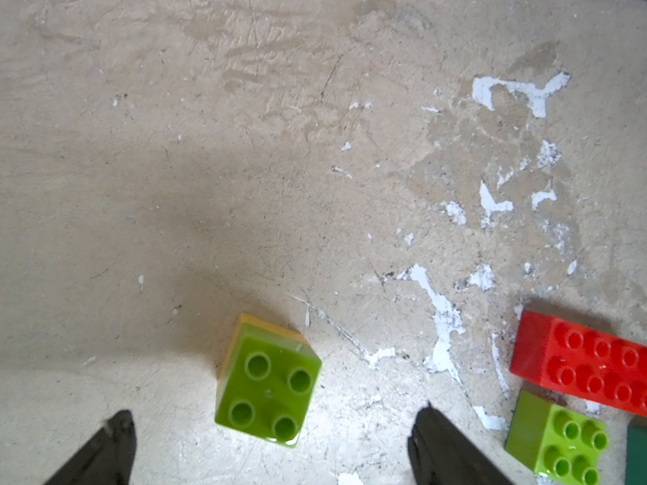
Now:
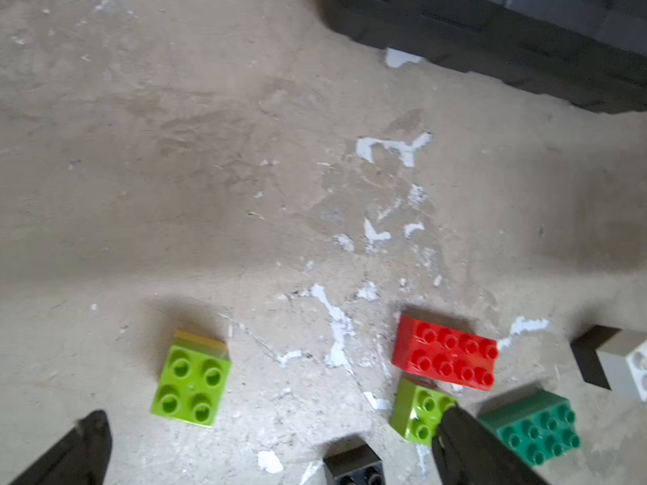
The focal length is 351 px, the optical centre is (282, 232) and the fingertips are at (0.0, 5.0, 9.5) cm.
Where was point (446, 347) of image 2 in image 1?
[595, 356]
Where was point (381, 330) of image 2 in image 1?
[498, 328]
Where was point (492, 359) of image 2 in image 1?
out of view
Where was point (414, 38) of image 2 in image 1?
out of view
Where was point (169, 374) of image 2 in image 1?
[241, 372]
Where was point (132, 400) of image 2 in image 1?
[185, 398]
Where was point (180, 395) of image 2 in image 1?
[255, 401]
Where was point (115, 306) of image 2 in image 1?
[166, 280]
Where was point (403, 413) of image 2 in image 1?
[531, 438]
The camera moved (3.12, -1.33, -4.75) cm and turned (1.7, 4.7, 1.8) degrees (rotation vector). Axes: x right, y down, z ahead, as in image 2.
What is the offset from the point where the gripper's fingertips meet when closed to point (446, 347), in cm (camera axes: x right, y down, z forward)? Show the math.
In image 1: (595, 356)
Lens distortion: small
Corrected for the turn = (595, 356) rotated by (-1.7, -4.7, -1.8) degrees = (553, 350)
Disparity in x = 553 - 446 = 107 px
Pixels from centre = 553 - 282 = 271 px
Depth = (focal length × move right - pixels from centre × move ahead) / disparity = (351 × 3.12 - 271 × (-4.75)) / 107 = (1095.12 - (-1287.25)) / 107 = 2382.37 / 107 = 22.3 cm
Right of the camera ≈ 10.4 cm
Down from the camera ≈ 6.9 cm
From the fingertips = (right, down, depth) - fingertips = (10.4, 6.9, 22.3) - (0.0, 5.0, 9.5) = (10.4, 1.9, 12.8) cm
If I closed now, would that point be between the fingertips? no
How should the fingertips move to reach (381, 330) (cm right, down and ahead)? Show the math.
In image 1: (498, 328)
Lens distortion: small
Corrected for the turn = (498, 328) rotated by (-1.7, -4.7, -1.8) degrees = (465, 328)
Disparity in x = 465 - 381 = 84 px
Pixels from centre = 465 - 282 = 183 px
Depth = (focal length × move right - pixels from centre × move ahead) / disparity = (351 × 3.12 - 183 × (-4.75)) / 84 = (1095.12 - (-869.25)) / 84 = 1964.37 / 84 = 23.4 cm
Right of the camera ≈ 6.7 cm
Down from the camera ≈ 6.2 cm
From the fingertips = (right, down, depth) - fingertips = (6.7, 6.2, 23.4) - (0.0, 5.0, 9.5) = (6.7, 1.2, 13.9) cm
If I closed now, would that point be between the fingertips? no
